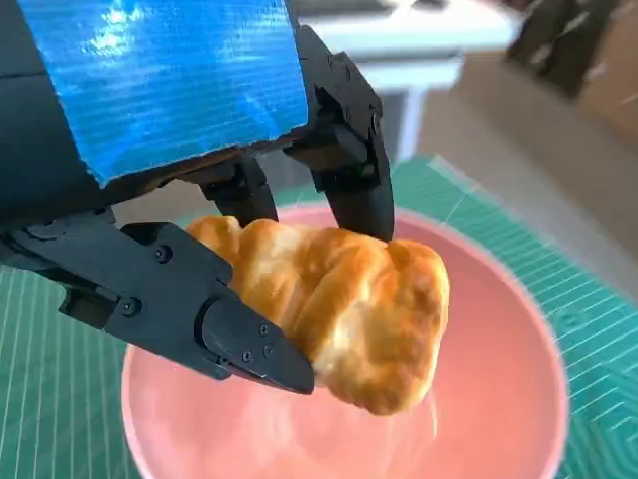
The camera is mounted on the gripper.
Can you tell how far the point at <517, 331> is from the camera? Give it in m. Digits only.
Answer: 0.208
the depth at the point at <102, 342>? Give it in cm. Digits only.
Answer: 29.7
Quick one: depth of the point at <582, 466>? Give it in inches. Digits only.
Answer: 9.2
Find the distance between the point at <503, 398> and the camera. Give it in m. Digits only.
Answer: 0.200
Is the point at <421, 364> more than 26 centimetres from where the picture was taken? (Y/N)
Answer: N
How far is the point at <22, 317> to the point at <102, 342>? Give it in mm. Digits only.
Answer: 78
